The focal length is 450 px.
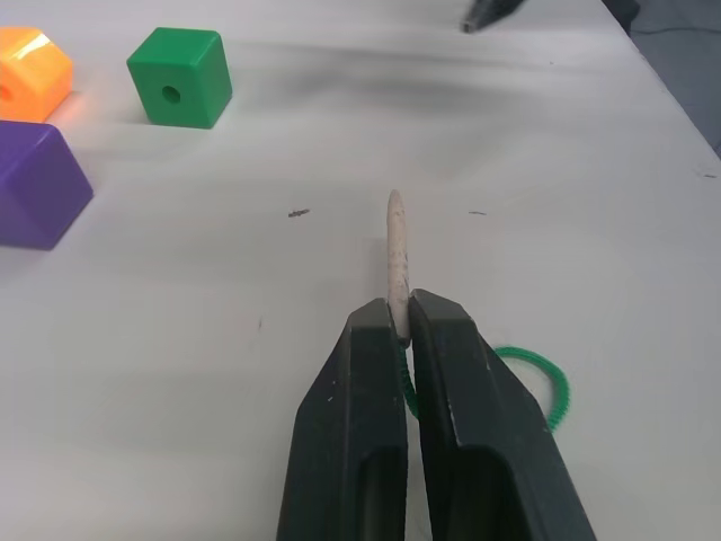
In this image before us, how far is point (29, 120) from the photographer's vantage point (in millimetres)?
184

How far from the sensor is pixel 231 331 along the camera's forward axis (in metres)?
0.123

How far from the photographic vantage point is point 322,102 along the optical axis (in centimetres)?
20.1

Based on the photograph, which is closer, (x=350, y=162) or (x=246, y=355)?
(x=246, y=355)

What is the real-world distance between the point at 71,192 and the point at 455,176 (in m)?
0.135

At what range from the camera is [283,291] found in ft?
0.433

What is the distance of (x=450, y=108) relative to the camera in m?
0.197

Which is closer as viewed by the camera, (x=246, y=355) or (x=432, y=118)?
(x=246, y=355)

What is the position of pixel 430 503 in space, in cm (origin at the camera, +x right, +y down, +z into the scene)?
(1.1, 3.7, 7.0)

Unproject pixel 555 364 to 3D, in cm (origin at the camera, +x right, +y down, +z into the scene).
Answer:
(5.2, 2.5, 11.7)

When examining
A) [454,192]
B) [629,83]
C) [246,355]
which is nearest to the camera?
[246,355]

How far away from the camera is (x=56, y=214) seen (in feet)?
0.470

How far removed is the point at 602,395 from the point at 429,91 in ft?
0.494

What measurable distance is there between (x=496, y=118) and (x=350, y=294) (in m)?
0.115

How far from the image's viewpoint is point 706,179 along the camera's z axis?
0.170m

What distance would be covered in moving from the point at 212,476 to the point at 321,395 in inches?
1.87

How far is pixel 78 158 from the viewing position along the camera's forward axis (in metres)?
0.174

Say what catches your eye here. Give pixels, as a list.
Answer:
- lace [394, 247]
